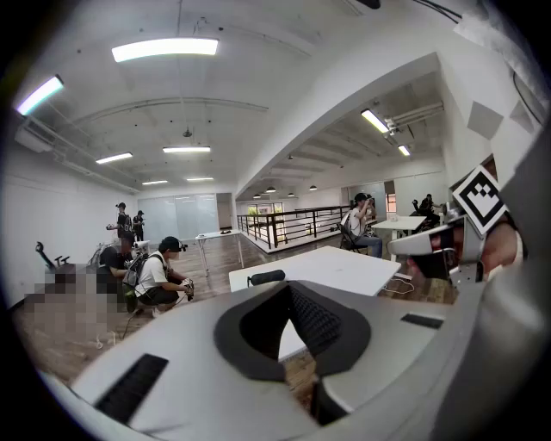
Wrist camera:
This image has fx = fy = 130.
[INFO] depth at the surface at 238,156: 4.061 meters.
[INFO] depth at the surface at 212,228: 4.388 meters.
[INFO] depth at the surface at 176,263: 2.371 meters.
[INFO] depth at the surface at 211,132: 2.562 meters.
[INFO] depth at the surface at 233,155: 3.976 meters.
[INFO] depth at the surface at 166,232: 3.728 meters.
